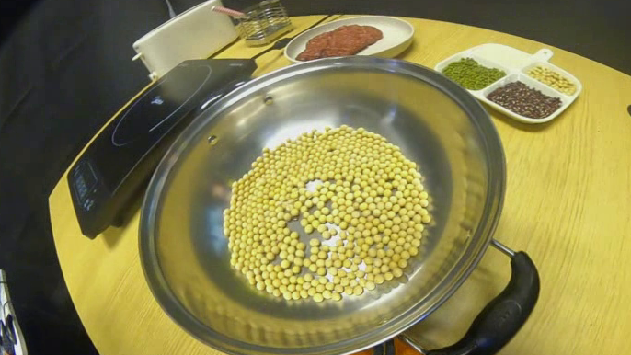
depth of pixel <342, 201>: 21.8 centimeters.
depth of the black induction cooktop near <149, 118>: 39.4 centimeters.
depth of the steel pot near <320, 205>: 22.2 centimeters.
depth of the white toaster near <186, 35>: 55.0 centimeters.
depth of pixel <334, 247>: 19.8 centimeters.
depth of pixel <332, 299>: 17.4 centimeters.
